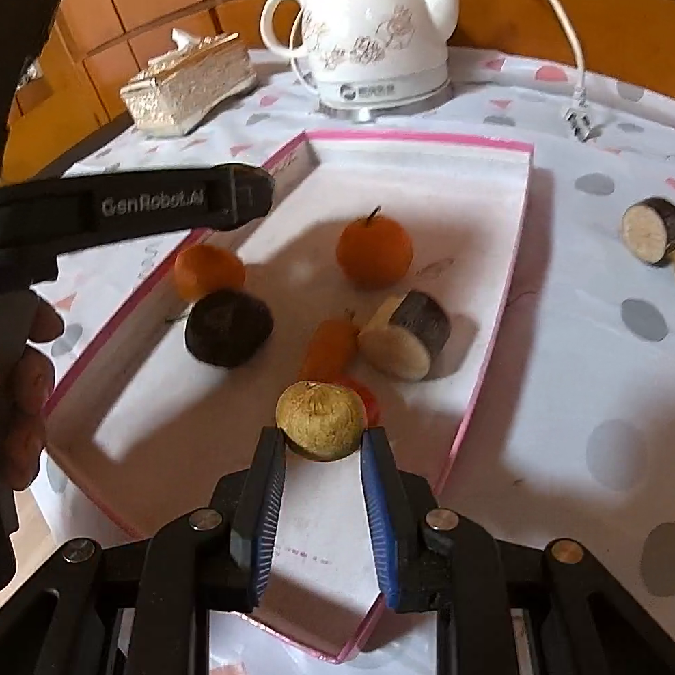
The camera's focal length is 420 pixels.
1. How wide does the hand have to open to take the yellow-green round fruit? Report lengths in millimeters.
28
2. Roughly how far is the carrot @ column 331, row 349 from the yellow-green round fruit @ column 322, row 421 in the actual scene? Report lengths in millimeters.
68
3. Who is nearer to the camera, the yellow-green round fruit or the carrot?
yellow-green round fruit
